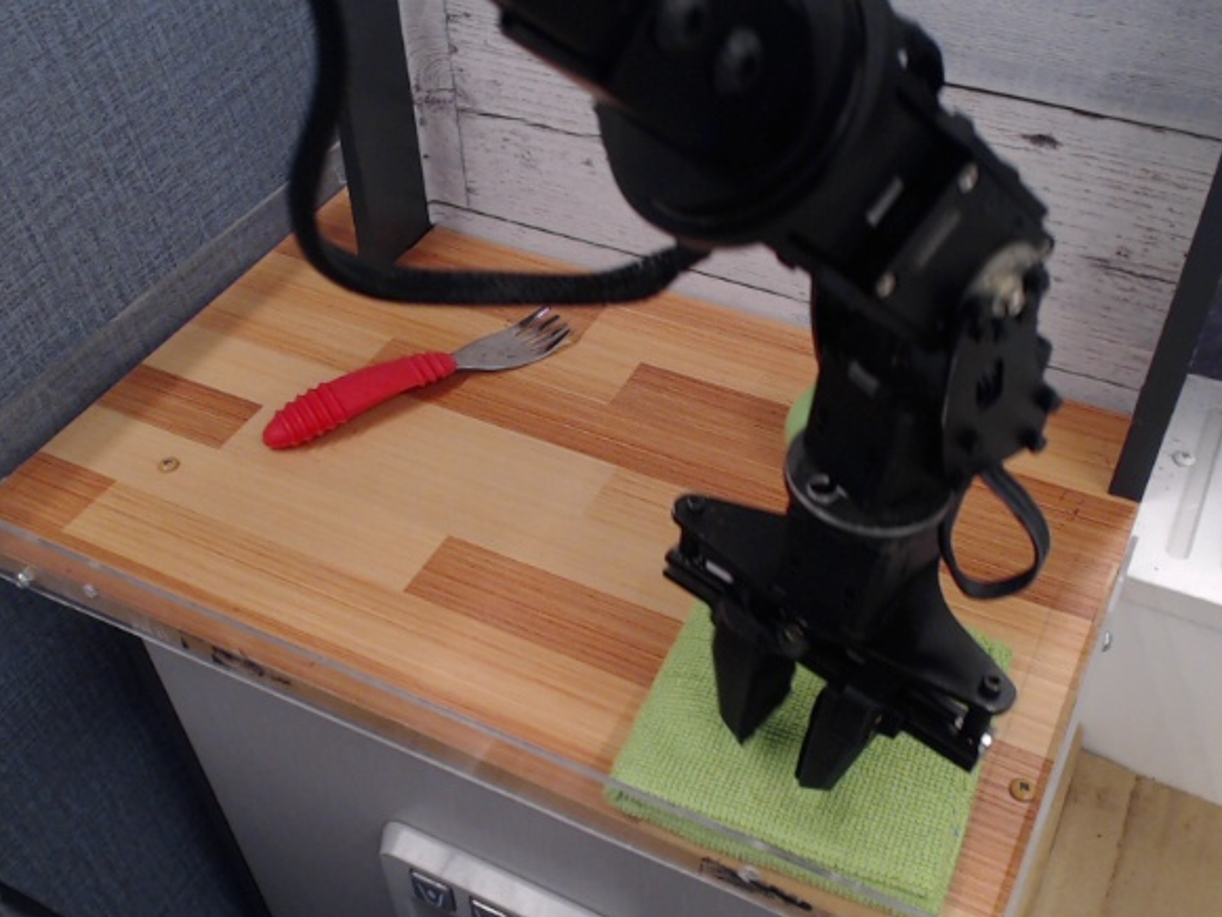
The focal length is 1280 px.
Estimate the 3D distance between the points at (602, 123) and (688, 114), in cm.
2.9
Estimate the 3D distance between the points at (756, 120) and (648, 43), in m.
0.025
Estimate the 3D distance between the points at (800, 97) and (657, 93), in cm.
2.3
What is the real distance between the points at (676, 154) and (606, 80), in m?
0.030
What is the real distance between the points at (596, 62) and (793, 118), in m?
0.032
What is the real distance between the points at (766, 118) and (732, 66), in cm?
1.0
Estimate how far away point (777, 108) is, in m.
0.182
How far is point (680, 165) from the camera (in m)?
0.191
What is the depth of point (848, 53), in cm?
18.3
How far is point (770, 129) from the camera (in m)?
0.182
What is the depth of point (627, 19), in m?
0.161
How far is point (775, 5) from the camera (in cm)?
17.5
